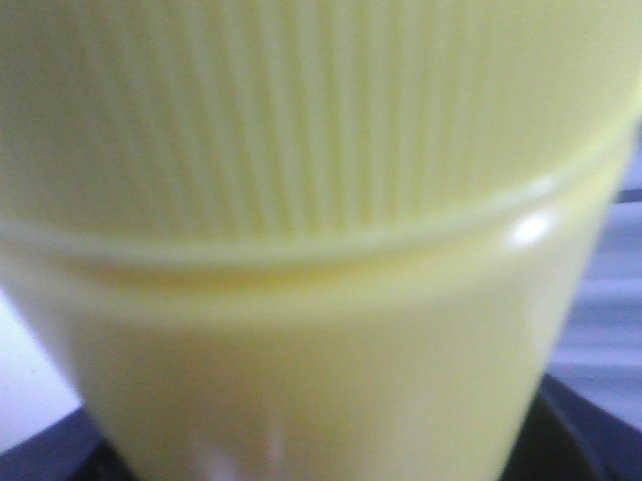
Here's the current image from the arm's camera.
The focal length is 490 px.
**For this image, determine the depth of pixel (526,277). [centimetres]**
4.8

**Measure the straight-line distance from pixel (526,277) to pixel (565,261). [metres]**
0.007

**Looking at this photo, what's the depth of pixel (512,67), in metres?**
0.040

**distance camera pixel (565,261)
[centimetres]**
5.3

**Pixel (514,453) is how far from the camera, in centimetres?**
5.1

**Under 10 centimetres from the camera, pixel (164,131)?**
Yep.

